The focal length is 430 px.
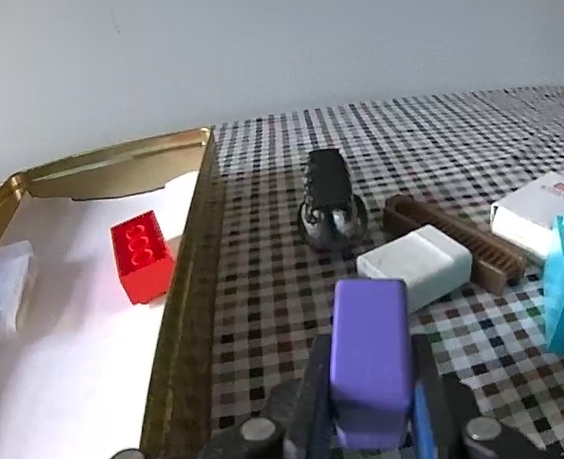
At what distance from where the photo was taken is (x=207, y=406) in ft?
0.529

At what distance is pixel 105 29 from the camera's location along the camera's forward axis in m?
0.424

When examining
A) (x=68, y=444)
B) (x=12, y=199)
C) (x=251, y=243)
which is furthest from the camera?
(x=12, y=199)

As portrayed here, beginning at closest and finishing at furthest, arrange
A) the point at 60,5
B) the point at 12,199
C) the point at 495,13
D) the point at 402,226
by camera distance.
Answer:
the point at 402,226
the point at 12,199
the point at 60,5
the point at 495,13

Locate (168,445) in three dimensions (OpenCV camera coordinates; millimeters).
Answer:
(-36, 62, 112)

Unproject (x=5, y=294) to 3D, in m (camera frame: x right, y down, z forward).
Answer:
(-0.166, 0.035, 0.212)

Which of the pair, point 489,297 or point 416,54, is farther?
point 416,54

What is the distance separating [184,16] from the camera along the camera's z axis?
43.0 cm

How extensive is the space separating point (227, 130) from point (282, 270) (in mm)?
266

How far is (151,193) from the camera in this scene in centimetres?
33.6

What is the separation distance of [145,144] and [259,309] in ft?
0.594

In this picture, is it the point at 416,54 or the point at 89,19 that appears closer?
the point at 89,19

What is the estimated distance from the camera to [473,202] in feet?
0.884

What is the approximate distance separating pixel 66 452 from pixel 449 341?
17.6 centimetres

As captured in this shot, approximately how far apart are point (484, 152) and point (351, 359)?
30.0 cm

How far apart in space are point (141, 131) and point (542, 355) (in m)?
0.473

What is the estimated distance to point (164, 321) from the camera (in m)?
0.139

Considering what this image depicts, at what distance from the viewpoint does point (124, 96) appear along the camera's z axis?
46.7cm

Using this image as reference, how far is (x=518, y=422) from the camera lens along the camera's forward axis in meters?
0.132

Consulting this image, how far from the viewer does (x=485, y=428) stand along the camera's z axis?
0.070m

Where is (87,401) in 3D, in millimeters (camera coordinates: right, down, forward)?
(-92, 76, 170)

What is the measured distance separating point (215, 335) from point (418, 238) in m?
0.113

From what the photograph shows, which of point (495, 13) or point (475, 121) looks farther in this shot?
point (495, 13)
